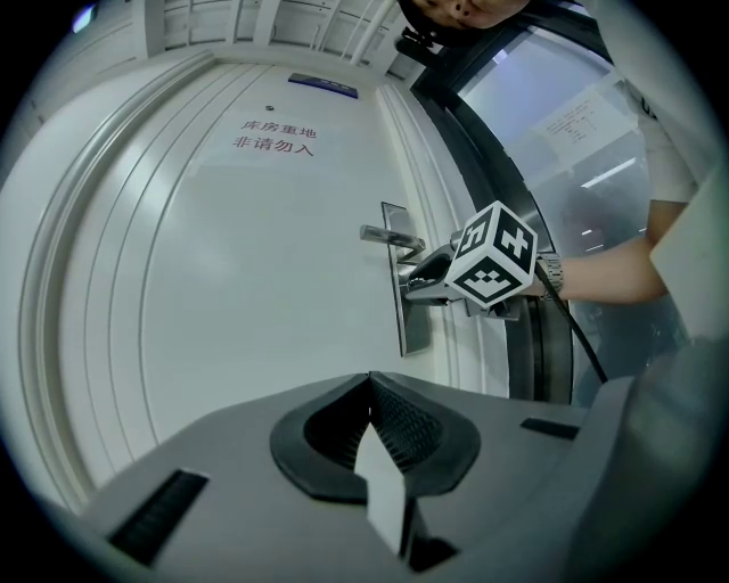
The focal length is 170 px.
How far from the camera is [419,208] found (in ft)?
1.252

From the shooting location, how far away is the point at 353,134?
39.9 cm

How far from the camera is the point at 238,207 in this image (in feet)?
0.788

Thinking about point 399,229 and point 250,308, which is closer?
point 250,308

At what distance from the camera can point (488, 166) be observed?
0.540 metres

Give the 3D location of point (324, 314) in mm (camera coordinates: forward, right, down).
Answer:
(265, -66, 40)

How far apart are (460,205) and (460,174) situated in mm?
238

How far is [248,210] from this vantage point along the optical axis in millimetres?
247

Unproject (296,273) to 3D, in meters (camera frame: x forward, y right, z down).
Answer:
(0.261, -0.110, -0.025)

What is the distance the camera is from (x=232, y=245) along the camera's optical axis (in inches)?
8.93

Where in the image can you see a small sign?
(271,136)

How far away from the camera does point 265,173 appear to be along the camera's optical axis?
0.272 m

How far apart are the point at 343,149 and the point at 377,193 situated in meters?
0.156

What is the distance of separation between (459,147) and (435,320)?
77.1cm

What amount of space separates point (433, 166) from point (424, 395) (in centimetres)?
57.6

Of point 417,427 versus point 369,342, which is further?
point 369,342

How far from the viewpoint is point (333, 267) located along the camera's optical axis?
0.948ft

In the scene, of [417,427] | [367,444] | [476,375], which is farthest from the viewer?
[476,375]
